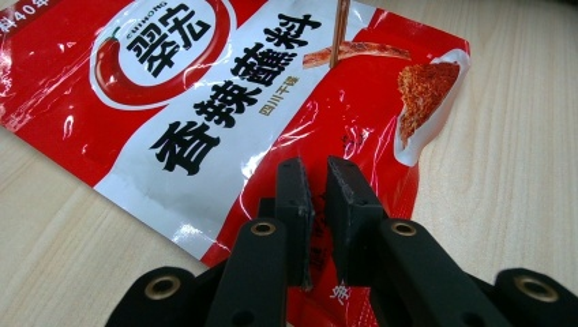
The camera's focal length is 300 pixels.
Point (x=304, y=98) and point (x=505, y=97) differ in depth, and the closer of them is point (x=304, y=98).
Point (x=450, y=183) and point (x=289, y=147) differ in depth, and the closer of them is point (x=289, y=147).
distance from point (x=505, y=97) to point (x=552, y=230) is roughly seven centimetres
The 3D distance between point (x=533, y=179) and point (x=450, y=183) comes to four centimetres.
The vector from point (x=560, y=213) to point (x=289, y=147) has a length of twelve centimetres.
